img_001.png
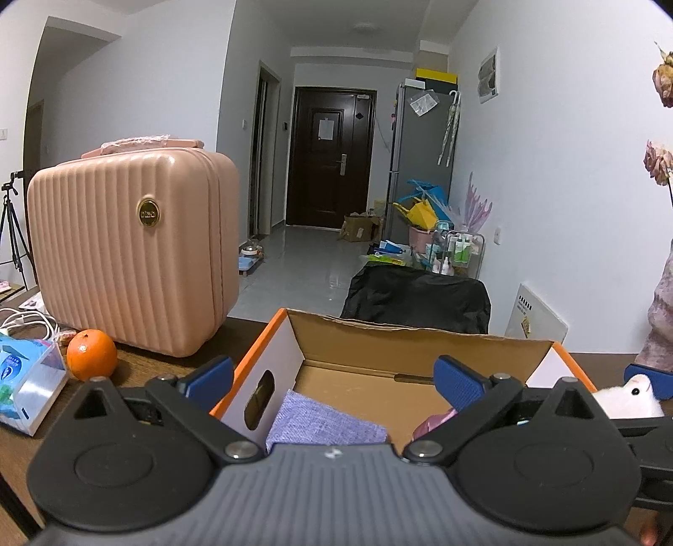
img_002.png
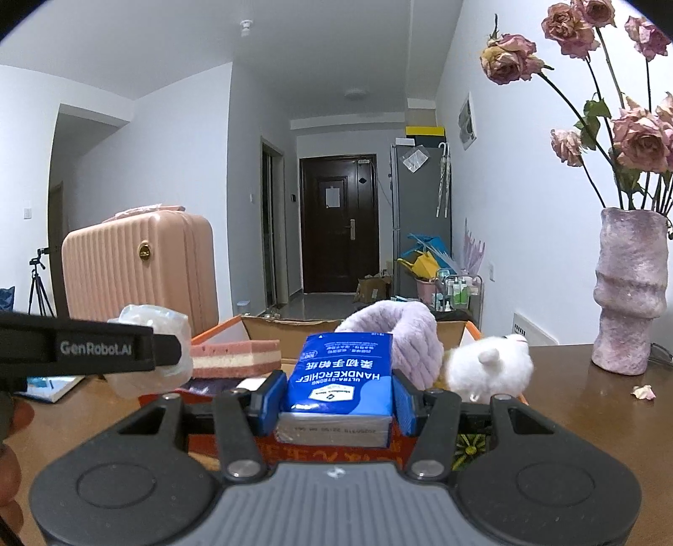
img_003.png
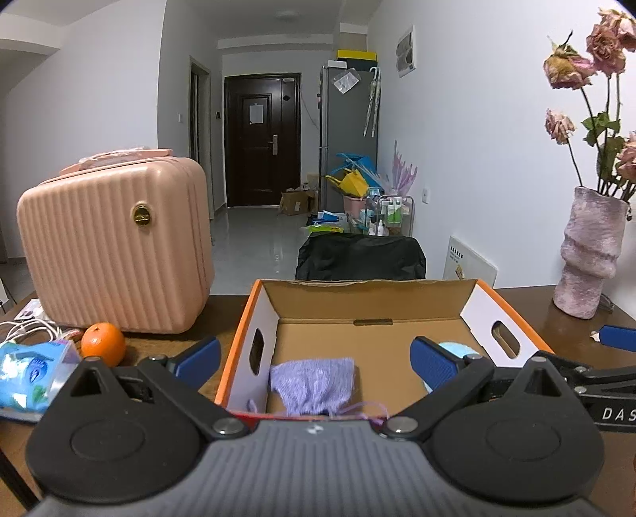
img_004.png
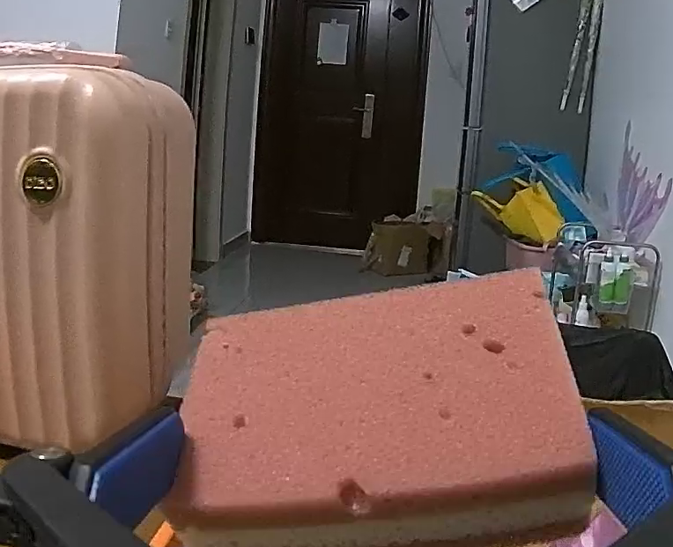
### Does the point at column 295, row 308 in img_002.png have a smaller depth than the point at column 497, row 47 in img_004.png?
no

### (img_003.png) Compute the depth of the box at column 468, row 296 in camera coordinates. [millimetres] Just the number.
415

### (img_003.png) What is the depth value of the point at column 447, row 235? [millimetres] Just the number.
1448

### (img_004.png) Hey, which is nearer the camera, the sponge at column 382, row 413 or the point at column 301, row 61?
sponge at column 382, row 413

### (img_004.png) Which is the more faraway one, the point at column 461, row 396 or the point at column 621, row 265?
point at column 621, row 265

